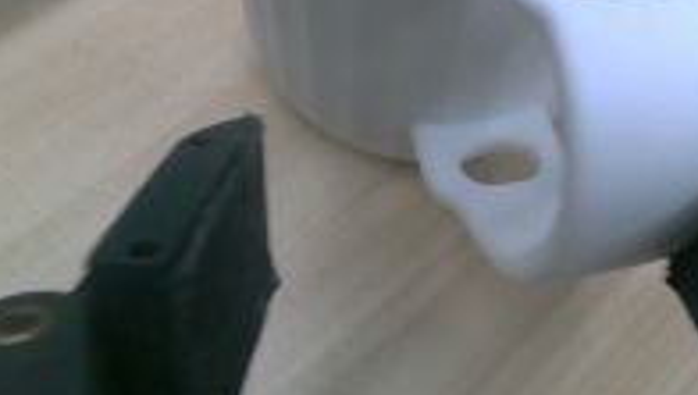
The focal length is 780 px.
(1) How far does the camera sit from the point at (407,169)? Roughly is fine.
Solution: around 17 centimeters
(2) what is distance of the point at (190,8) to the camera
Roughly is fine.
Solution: around 18 centimeters
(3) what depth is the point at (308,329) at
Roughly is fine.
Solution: around 16 centimeters
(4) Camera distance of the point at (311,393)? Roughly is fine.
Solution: around 15 centimeters
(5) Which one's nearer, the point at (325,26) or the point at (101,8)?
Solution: the point at (325,26)
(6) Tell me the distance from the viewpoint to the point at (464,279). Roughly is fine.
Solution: around 16 centimeters
